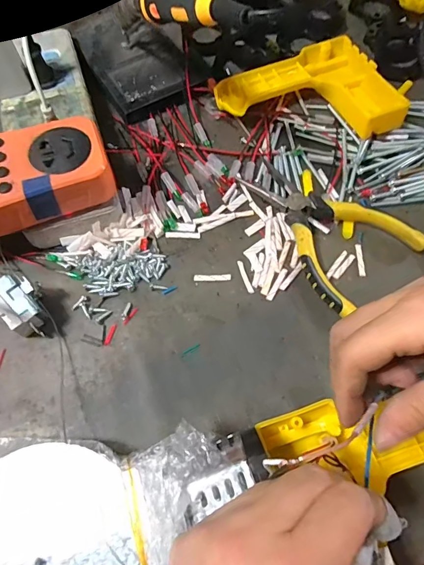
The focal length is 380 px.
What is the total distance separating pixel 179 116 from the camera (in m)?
0.367

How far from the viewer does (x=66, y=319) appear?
0.928 ft

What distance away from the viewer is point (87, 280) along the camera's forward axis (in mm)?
292

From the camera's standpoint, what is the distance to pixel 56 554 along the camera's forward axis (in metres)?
0.204

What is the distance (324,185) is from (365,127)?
0.063 metres

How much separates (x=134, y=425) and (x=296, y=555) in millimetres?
142

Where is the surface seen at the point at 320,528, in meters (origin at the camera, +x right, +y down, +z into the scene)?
(0.040, 0.092, 0.143)

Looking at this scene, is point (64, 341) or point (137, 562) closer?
point (137, 562)

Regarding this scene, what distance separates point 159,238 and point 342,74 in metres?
0.260

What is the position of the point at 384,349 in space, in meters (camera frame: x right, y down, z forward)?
(0.079, 0.031, 0.177)

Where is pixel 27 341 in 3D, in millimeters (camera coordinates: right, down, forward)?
(-133, 43, 278)

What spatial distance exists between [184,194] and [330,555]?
26.4cm

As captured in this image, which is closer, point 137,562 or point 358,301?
point 137,562

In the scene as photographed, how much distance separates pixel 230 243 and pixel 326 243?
0.078 m

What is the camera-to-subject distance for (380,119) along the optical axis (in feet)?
1.104

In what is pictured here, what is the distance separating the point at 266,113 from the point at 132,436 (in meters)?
0.305

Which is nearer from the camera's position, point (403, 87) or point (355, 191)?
point (355, 191)

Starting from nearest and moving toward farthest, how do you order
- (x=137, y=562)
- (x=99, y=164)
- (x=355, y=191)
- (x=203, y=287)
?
(x=137, y=562) → (x=99, y=164) → (x=203, y=287) → (x=355, y=191)

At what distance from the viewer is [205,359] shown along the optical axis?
0.272 meters

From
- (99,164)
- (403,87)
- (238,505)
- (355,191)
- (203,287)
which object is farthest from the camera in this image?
(403,87)

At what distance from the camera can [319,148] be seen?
13.83 inches

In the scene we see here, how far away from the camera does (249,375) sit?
0.269 m

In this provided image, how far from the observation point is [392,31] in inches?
16.08
